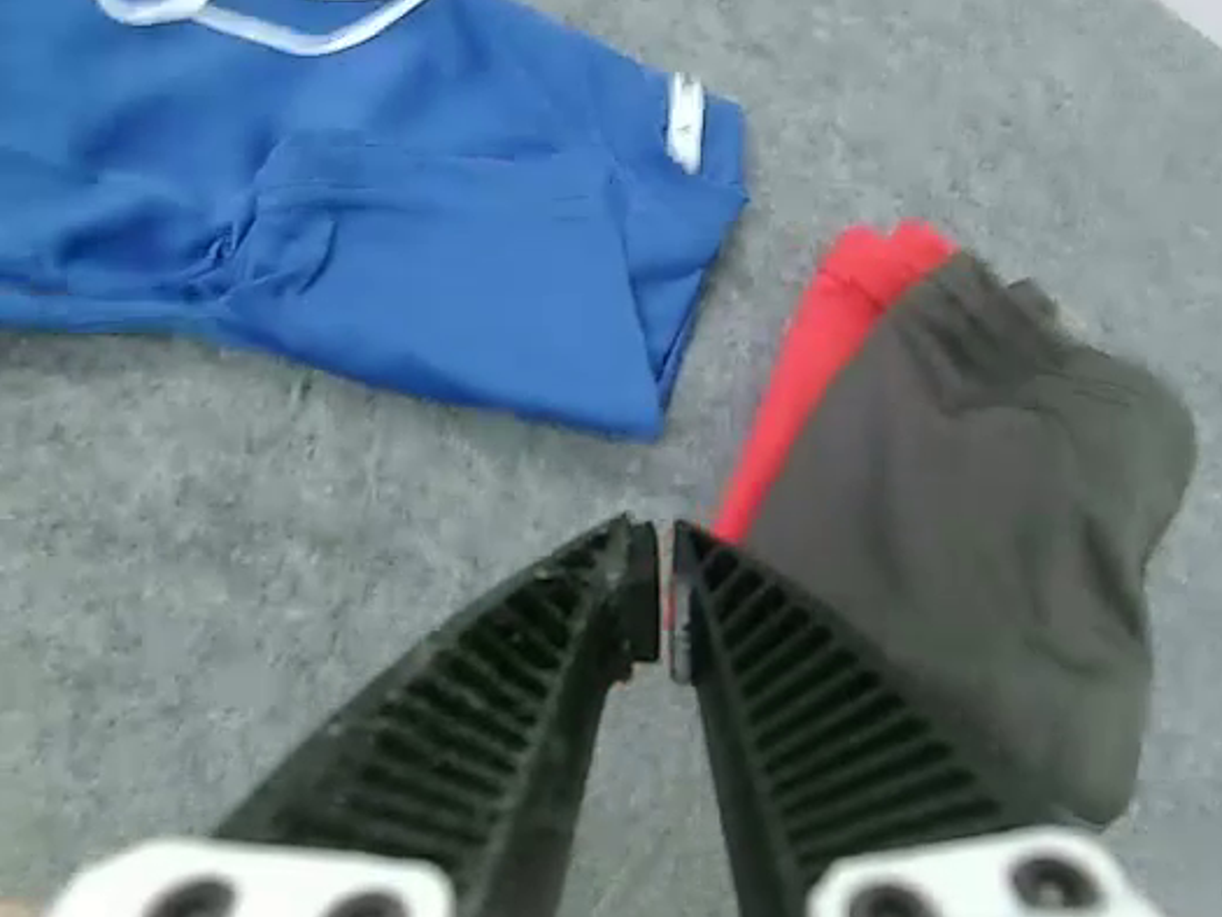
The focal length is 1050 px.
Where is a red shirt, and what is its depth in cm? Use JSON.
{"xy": [808, 373], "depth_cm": 37.3}
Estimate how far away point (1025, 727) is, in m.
0.34
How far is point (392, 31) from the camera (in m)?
0.35
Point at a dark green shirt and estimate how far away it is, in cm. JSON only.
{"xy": [971, 527], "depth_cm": 36.9}
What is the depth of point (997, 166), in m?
0.47
